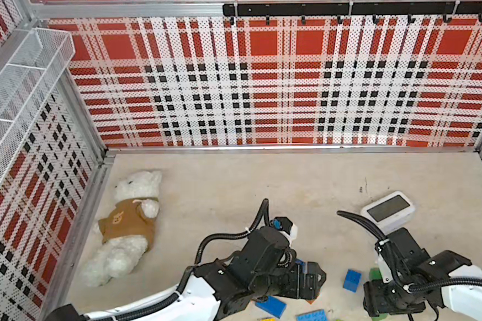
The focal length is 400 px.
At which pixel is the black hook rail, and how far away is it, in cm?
(446, 10), 90.3 cm
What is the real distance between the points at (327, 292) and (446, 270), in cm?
38.5
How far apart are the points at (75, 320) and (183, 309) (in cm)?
13.0
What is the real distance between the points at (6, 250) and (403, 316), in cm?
81.6
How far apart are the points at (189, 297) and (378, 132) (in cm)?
89.4
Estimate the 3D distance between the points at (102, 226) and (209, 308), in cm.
56.1
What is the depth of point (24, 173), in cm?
91.6
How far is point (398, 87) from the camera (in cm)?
113.4
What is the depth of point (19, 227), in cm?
89.4
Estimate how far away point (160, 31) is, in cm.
97.8
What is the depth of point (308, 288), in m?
0.734
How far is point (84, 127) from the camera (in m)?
1.157
